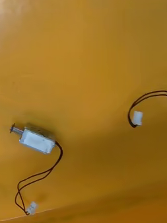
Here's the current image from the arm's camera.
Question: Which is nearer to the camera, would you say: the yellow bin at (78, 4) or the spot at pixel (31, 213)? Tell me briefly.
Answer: The yellow bin at (78, 4) is nearer.

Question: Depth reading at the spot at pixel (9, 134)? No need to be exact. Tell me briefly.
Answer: That's 17 cm.

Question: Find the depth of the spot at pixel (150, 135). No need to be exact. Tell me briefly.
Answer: It's 18 cm away.

